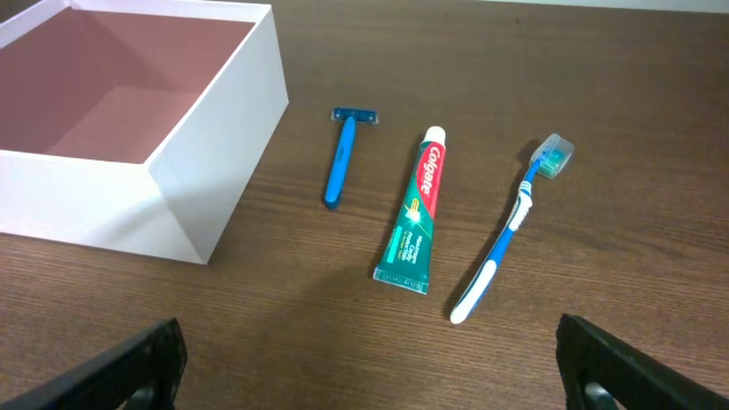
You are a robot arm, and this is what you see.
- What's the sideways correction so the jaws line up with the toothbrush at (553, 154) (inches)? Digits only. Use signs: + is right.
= 6.0
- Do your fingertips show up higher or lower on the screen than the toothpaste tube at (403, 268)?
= Lower
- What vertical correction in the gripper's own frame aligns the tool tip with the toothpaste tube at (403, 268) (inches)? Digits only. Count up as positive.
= -2.5
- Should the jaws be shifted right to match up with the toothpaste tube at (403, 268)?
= Yes
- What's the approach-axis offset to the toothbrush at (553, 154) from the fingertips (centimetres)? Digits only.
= 21.5
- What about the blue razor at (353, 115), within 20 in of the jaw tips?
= Yes
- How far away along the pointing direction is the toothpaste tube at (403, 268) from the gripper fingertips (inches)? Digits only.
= 4.9
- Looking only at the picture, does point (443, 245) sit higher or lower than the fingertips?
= Higher
